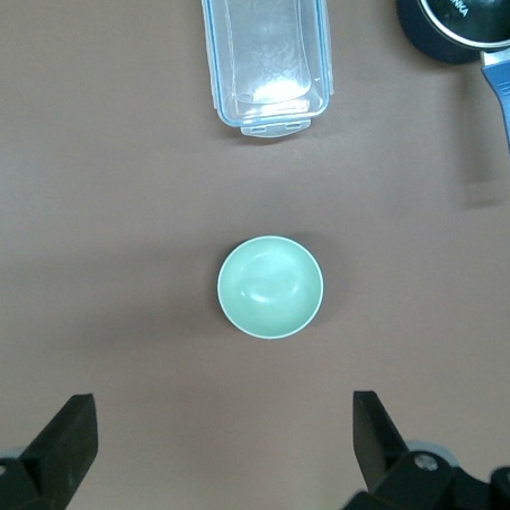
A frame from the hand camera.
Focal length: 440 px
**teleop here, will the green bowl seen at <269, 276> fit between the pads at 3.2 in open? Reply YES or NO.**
NO

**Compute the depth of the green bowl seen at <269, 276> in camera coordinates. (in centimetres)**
59.8

